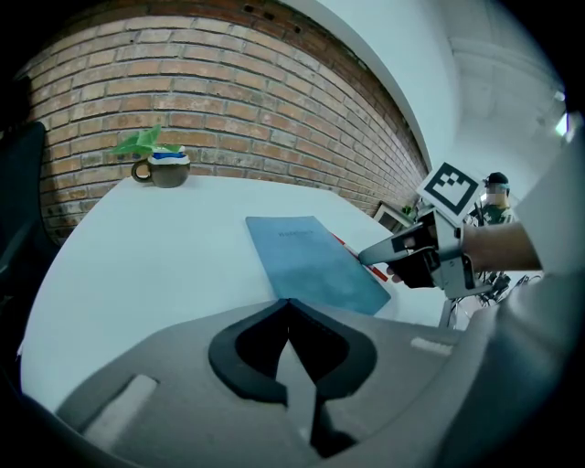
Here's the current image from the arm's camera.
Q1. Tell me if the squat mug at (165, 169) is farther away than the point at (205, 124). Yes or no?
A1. no

